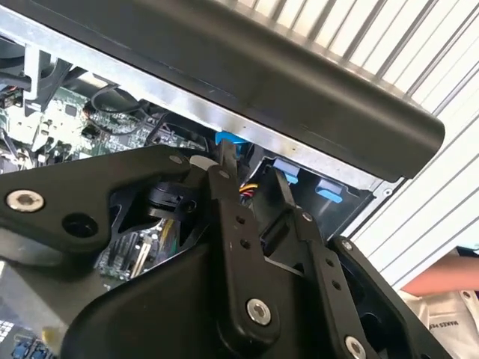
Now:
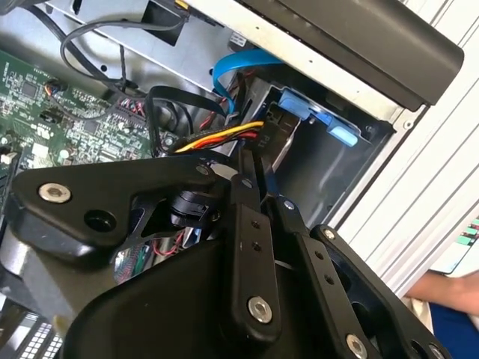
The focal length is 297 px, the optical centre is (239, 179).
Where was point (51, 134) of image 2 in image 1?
[92, 145]
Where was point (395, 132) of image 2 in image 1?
[375, 197]
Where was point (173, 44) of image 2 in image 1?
hidden
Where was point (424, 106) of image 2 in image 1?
[403, 178]
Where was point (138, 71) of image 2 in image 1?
hidden
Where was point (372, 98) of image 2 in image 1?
[352, 174]
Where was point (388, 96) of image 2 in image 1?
[368, 171]
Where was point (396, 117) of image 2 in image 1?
[375, 187]
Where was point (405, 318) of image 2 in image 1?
on the gripper
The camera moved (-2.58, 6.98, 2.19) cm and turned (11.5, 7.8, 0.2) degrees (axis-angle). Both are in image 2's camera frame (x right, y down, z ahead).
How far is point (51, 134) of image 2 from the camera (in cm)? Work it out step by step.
In image 1: (92, 145)
Lens distortion: small
Without the rotation = (92, 145) rotated by (-11.5, -7.8, -0.2) degrees = (38, 205)
Parallax in y = 205 - 134 = 71 px
Pixels from centre = 205 - 179 = 26 px
Depth = (focal length · move down - pixels from centre · move ahead) / parallax = (297 · 6.98 - 26 · 2.19) / 71 = (2073.06 - 56.94) / 71 = 2016.12 / 71 = 28.4 cm
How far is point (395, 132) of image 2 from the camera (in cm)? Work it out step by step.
In image 1: (375, 197)
Lens distortion: small
Without the rotation = (375, 197) rotated by (-11.5, -7.8, -0.2) degrees = (332, 256)
Parallax in y = 256 - 132 = 124 px
Pixels from centre = 256 - 179 = 77 px
Depth = (focal length · move down - pixels from centre · move ahead) / parallax = (297 · 6.98 - 77 · 2.19) / 124 = (2073.06 - 168.63) / 124 = 1904.43 / 124 = 15.4 cm
